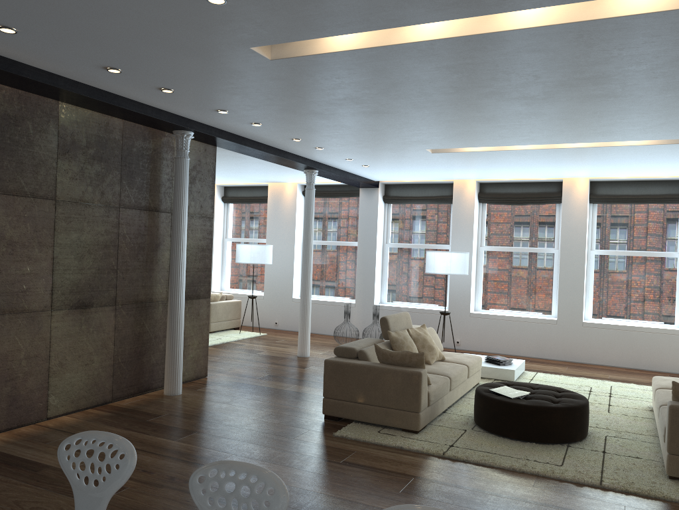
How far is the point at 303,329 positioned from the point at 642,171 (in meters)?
5.53

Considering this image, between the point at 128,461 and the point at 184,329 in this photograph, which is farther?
the point at 184,329

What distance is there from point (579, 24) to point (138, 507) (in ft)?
12.8

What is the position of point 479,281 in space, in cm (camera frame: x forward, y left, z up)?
(1063, -254, -47)

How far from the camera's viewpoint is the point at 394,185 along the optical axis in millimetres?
11325

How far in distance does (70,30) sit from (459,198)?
7.73 metres

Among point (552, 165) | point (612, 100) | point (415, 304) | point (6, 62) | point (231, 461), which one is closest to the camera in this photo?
point (231, 461)

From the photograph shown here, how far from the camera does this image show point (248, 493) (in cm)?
395

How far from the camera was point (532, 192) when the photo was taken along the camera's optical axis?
10216 mm

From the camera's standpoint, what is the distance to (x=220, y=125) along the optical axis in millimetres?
6545

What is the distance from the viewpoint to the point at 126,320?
617 cm

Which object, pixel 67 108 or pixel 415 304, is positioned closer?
pixel 67 108

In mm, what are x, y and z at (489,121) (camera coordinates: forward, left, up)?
(5825, -1488, 1324)

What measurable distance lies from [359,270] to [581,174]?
4305 mm

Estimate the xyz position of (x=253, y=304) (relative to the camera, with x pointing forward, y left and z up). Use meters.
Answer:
(12.36, 1.81, -1.04)

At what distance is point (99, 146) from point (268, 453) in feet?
11.1

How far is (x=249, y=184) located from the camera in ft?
41.1

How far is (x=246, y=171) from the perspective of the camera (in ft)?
34.1

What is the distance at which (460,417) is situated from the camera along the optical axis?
5969 mm

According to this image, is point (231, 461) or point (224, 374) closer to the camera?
point (231, 461)

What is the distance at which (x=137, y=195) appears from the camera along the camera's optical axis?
624 centimetres

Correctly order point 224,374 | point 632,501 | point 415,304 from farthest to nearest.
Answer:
point 415,304 → point 224,374 → point 632,501

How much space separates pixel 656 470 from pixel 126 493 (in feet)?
13.1
